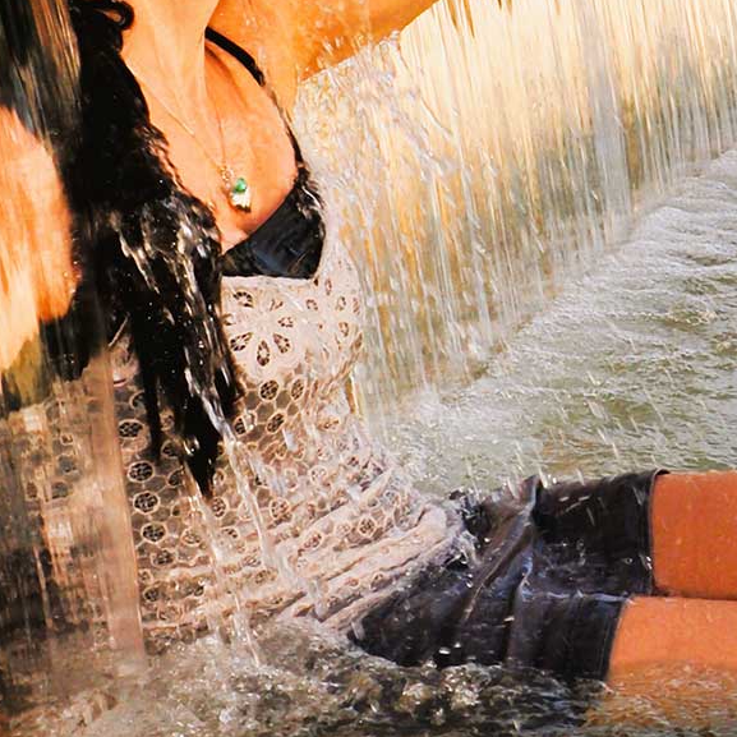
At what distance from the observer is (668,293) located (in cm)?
573

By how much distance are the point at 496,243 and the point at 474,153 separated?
237 mm

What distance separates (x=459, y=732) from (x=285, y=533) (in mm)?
381

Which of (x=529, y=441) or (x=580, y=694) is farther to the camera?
(x=529, y=441)

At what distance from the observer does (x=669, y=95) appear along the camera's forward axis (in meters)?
7.20

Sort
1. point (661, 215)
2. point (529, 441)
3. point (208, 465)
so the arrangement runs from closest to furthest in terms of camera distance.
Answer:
point (208, 465), point (529, 441), point (661, 215)

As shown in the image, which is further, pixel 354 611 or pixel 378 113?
pixel 378 113

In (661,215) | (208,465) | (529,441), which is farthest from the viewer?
(661,215)

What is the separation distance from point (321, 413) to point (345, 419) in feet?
0.29

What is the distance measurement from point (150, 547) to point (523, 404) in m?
1.74

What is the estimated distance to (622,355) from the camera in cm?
528

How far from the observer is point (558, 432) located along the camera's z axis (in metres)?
4.82

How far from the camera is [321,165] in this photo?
16.2ft

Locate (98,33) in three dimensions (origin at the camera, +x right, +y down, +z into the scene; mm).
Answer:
(-390, -484, 3404)

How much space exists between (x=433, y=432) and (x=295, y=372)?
149 centimetres

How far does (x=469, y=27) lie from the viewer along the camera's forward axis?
5932 mm

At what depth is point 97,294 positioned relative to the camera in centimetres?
339

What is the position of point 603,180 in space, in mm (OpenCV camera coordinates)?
(654, -522, 6506)

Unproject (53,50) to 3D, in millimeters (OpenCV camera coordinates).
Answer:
(-485, -489, 3624)

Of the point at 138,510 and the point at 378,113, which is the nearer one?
the point at 138,510

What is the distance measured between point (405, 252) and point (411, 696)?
200 cm

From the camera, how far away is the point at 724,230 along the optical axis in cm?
628

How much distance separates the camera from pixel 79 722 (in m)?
3.54
